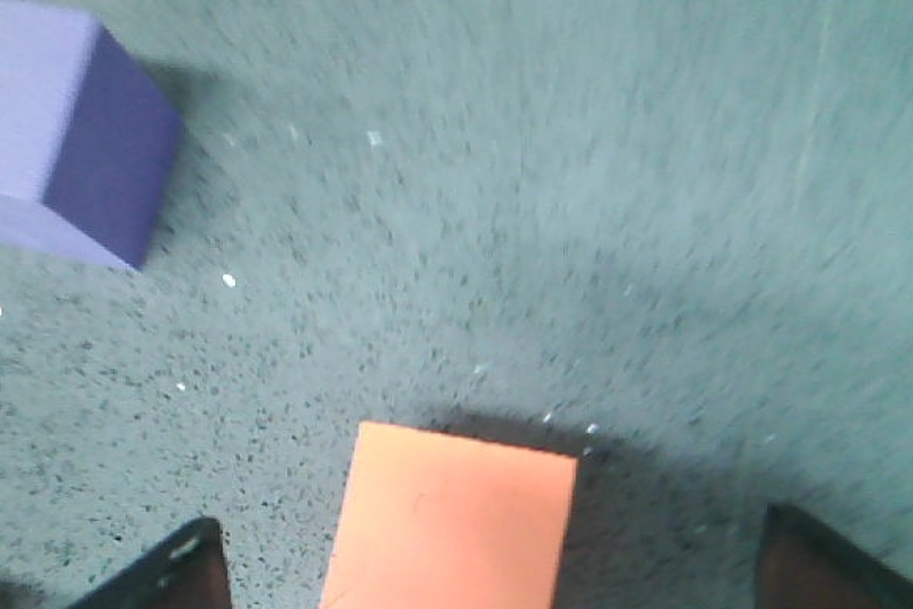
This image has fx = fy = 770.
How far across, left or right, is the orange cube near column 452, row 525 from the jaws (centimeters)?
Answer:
Relative to the jaws, the side-to-side position of the orange cube near column 452, row 525 is 1.3 cm to the left.
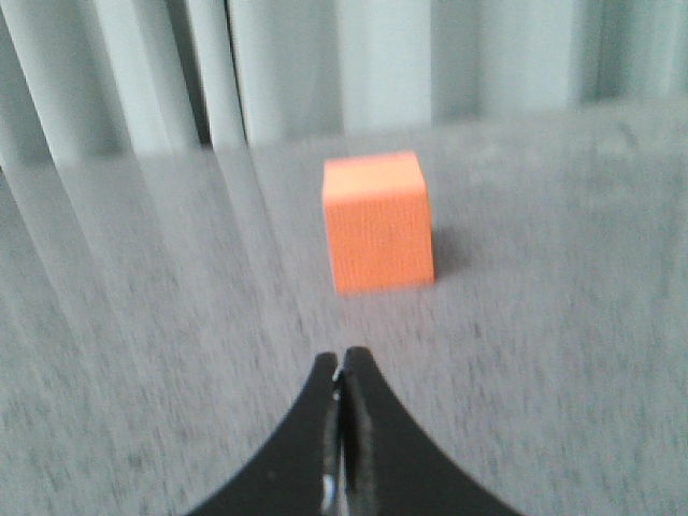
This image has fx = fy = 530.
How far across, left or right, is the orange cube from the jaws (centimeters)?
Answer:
Relative to the jaws, the side-to-side position of the orange cube is 1.7 cm to the right.
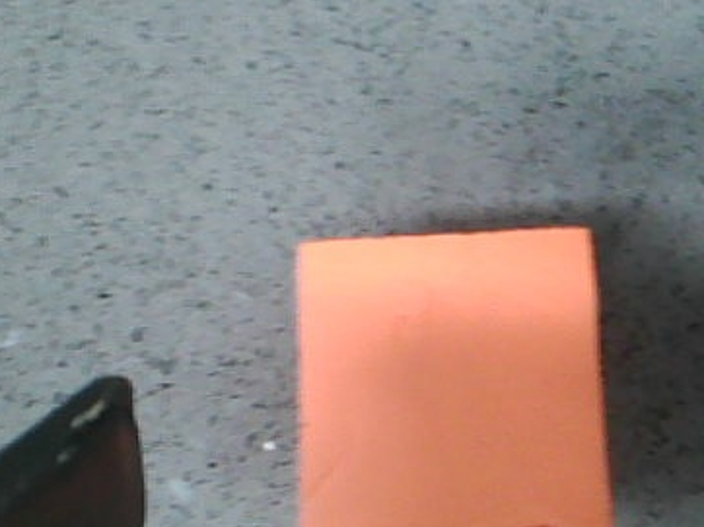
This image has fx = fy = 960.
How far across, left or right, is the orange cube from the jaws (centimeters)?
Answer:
Relative to the jaws, the side-to-side position of the orange cube is 0.3 cm to the left.
